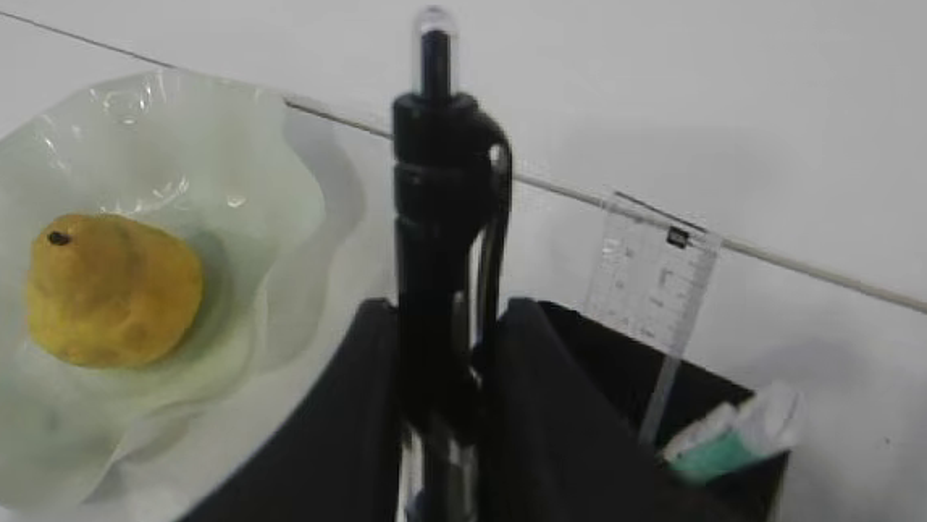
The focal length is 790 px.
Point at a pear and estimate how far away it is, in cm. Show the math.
Position in the image: (109, 291)
Endpoints: (104, 368), (123, 217)
Span in the image = sqrt((123 - 104)**2 + (368 - 217)**2) = 152 px
Actual span ~ 6.6 cm
Distance from the camera = focal length * actual span / span in the image = 790 * 6.6 / 152 = 34.3 cm
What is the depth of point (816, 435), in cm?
28.0
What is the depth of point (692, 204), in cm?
35.0
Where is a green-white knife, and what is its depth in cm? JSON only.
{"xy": [734, 435], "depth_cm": 19.1}
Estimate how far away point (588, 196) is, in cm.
36.8
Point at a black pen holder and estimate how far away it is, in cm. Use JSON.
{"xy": [619, 356], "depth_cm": 21.9}
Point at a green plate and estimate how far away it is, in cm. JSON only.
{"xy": [264, 164], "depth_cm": 38.8}
